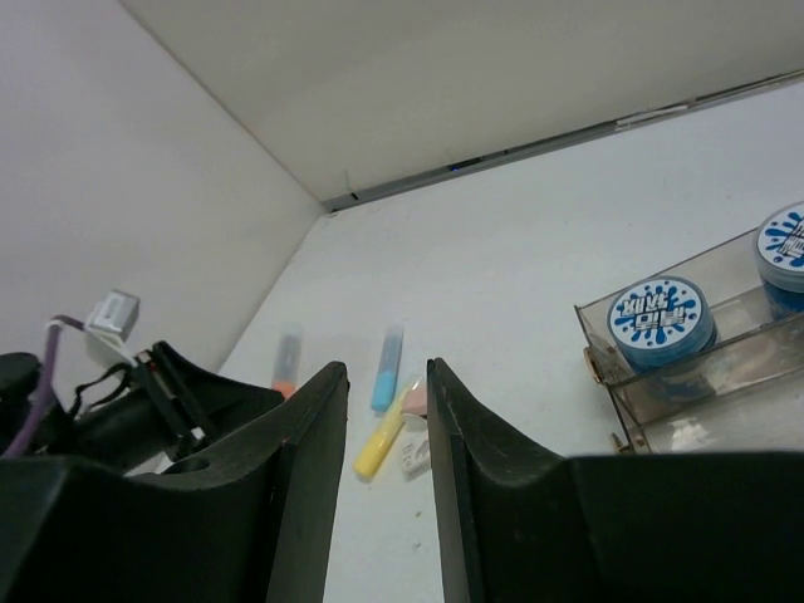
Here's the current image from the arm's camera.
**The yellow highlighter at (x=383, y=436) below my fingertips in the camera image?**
yes

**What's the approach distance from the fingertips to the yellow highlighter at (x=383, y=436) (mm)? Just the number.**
140

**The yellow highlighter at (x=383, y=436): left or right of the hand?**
left

